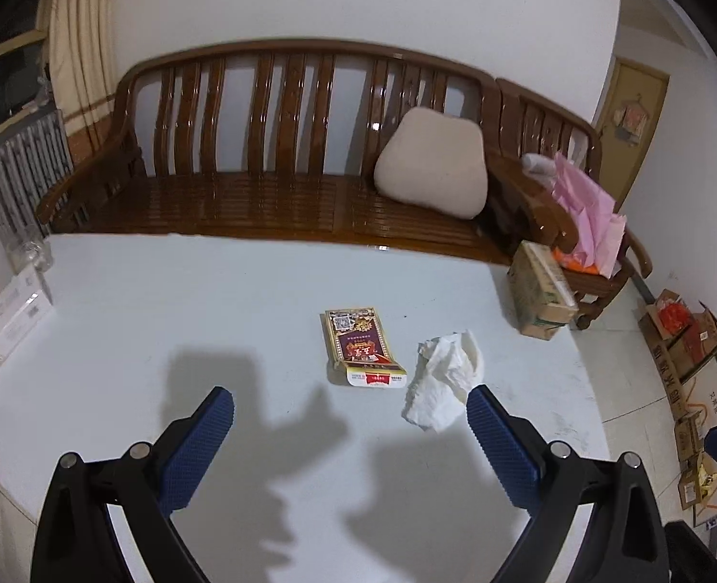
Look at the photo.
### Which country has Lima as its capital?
Peru

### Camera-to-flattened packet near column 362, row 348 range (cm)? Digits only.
30.2

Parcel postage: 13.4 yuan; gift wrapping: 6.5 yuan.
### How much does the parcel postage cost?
The parcel postage costs 13.4 yuan.

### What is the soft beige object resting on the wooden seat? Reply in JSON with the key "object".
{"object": "cushion"}

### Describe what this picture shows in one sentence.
Two dark gripper fingers with blue pads reach over a white table holding a colourful packet, a crumpled tissue and a cardboard box, with a brown wooden bench behind it.

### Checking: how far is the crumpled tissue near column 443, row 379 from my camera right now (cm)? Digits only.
27.5

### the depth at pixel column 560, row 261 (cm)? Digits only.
83.7

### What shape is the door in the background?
Rectangular

